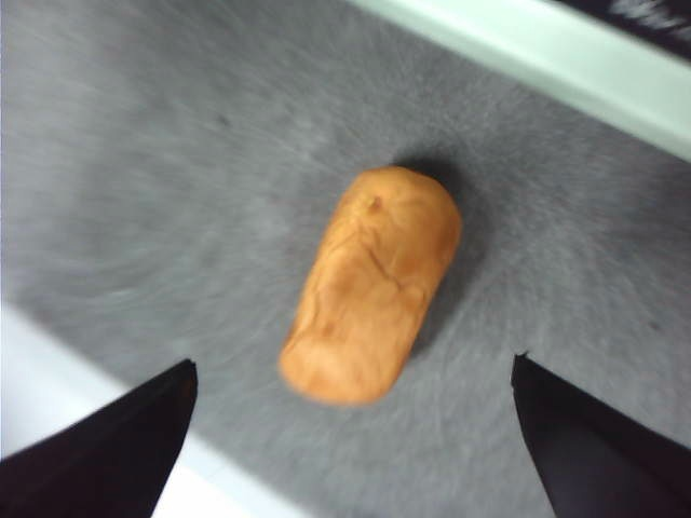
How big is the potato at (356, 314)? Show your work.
Physical size: about 8.9 cm
Endpoints: (318, 399), (420, 174)
Size in the image = sqrt((420 - 318)^2 + (399 - 174)^2) = 247 px
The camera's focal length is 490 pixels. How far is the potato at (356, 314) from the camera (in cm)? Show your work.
Distance = focal length * physical size / size in the image = 490 * 8.9 / 247 = 17.7 cm
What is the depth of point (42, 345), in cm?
25.8
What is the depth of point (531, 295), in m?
0.20
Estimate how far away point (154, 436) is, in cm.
10.1
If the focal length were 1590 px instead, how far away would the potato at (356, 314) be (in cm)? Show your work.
Distance = focal length * physical size / size in the image = 1590 * 8.9 / 247 = 57.3 cm
